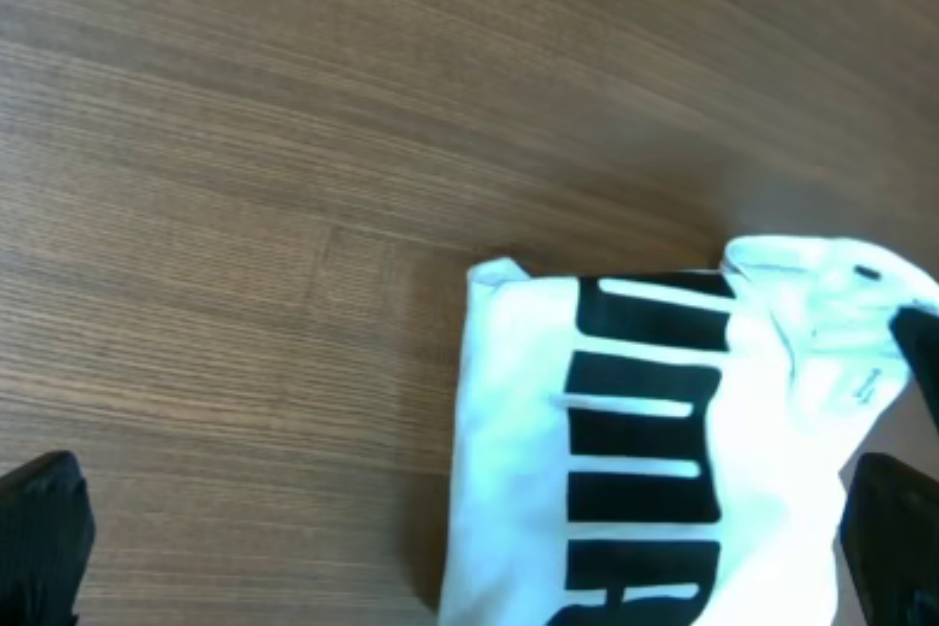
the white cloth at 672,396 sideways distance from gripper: 93 mm to the right
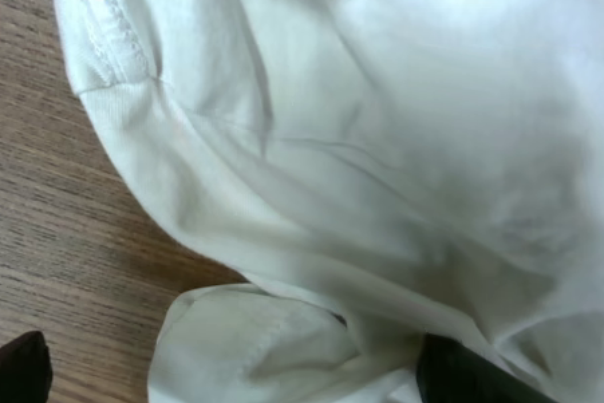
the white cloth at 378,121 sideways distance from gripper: 35 mm to the right
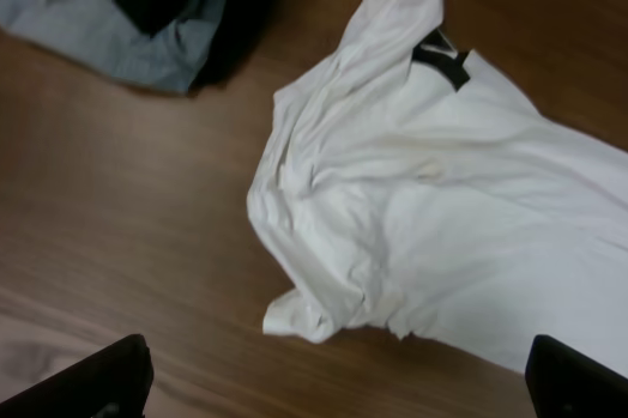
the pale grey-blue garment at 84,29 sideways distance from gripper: 233 mm to the left
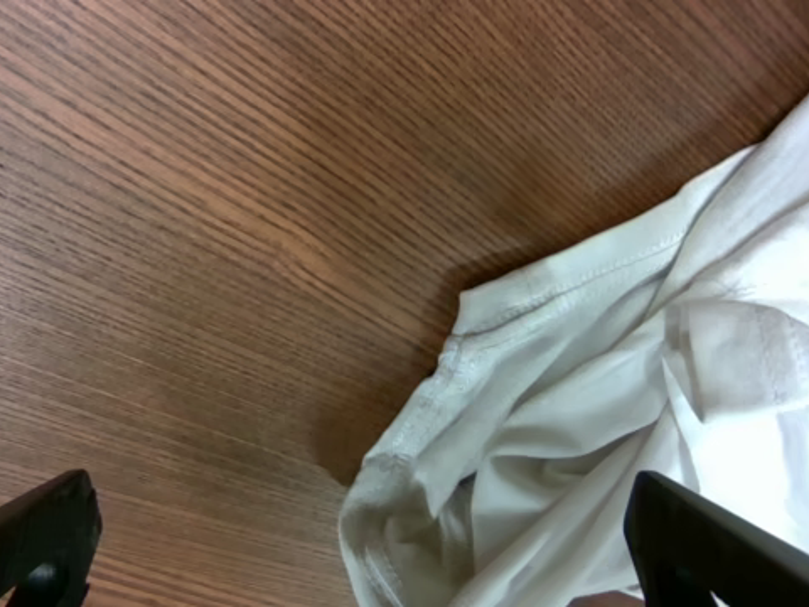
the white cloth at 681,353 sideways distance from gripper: 95 mm to the right
